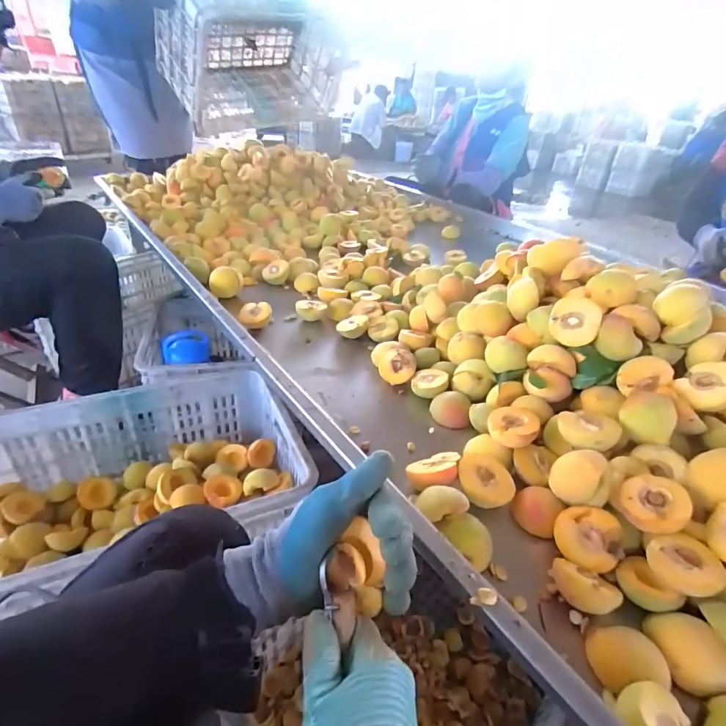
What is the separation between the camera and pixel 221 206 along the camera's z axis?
48.64 inches

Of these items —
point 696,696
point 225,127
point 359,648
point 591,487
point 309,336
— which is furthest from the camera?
point 225,127

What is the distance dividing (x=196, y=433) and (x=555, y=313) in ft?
2.425

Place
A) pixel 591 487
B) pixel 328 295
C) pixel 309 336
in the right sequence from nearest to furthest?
1. pixel 591 487
2. pixel 309 336
3. pixel 328 295

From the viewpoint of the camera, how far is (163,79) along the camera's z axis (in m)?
1.366

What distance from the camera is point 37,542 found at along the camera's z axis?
2.376ft

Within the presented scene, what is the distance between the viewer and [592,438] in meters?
0.449

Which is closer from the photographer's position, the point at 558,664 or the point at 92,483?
the point at 558,664

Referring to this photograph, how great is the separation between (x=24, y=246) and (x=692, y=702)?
120.6 centimetres

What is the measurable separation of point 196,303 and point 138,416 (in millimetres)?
411

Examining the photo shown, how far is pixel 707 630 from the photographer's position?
34.2 cm

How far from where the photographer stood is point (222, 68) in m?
1.444

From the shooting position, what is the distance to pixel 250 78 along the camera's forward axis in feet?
4.829

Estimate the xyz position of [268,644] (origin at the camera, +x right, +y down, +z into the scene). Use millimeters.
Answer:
(-132, 392, 591)

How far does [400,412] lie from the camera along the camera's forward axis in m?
0.607

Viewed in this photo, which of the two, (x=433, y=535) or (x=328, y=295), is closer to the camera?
(x=433, y=535)

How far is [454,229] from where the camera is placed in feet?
4.575

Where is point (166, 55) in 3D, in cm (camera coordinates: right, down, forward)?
(-59.7, -93.7, 129.2)

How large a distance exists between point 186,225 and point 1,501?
0.699 metres

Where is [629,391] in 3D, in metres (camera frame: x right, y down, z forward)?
(0.319, 0.034, 0.508)

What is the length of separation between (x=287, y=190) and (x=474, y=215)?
664mm

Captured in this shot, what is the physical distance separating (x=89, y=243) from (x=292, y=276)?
43.0 cm

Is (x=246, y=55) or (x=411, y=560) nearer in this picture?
(x=411, y=560)
